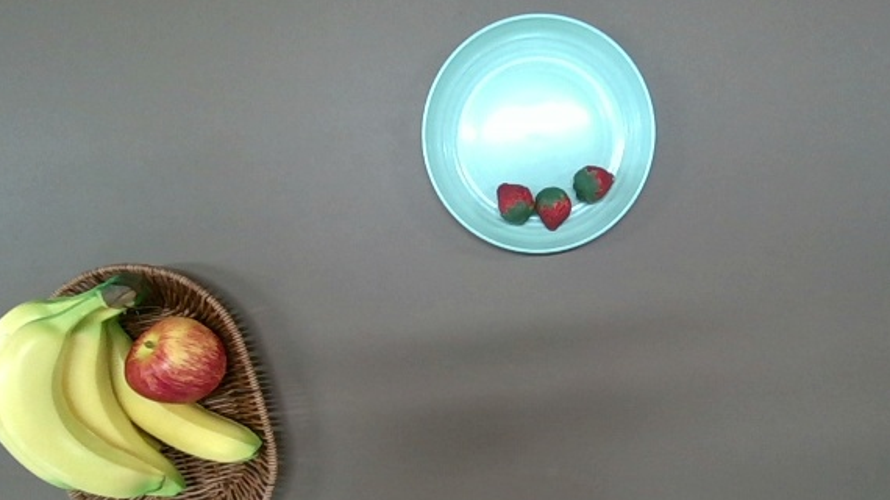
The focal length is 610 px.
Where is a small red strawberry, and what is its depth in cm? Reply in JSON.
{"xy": [592, 180], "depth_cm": 50.8}
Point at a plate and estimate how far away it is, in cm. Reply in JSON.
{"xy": [537, 100], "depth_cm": 52.6}
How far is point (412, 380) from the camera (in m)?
0.567
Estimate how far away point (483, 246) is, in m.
0.548
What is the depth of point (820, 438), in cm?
56.8
